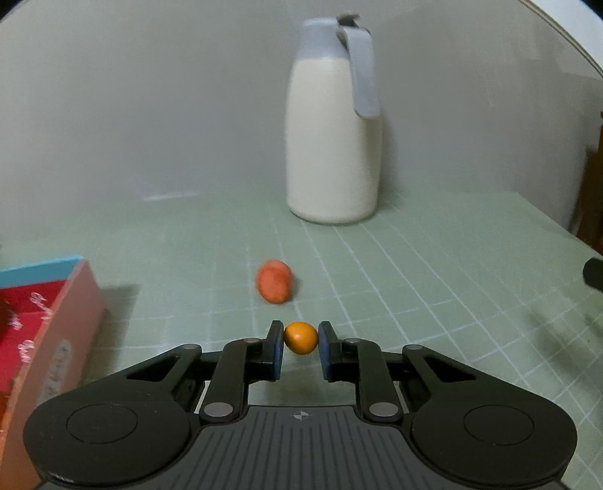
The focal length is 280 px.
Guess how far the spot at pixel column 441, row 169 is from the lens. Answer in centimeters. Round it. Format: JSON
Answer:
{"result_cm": 48}
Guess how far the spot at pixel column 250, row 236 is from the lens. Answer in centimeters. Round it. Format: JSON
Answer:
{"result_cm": 34}
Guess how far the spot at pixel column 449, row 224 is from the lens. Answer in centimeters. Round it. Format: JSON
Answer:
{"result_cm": 37}
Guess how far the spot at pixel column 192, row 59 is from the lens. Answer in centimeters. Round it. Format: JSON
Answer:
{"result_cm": 32}
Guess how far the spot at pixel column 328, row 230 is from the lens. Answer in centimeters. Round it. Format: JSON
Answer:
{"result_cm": 35}
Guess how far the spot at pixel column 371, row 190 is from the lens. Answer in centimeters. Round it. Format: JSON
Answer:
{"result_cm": 35}
